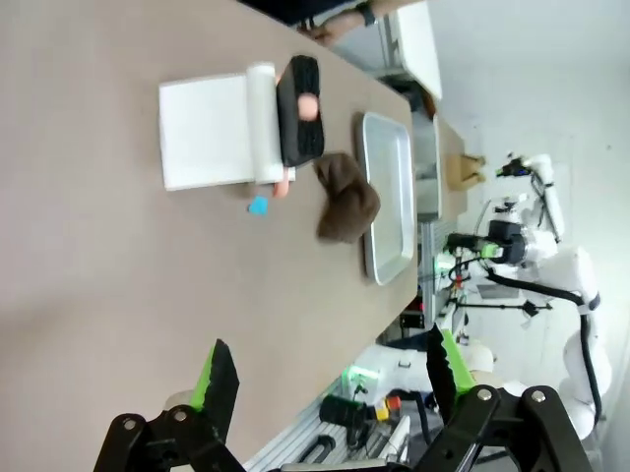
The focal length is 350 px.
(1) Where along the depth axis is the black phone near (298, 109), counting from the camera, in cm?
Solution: 24.7 cm
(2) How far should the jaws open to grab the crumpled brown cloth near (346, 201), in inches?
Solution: 3.4 in
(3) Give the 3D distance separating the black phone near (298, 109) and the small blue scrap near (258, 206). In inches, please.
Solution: 7.5 in
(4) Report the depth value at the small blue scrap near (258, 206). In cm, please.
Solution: 42.1 cm
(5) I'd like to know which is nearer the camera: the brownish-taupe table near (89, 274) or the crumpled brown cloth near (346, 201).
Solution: the brownish-taupe table
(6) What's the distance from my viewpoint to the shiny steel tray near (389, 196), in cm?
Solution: 83.4 cm
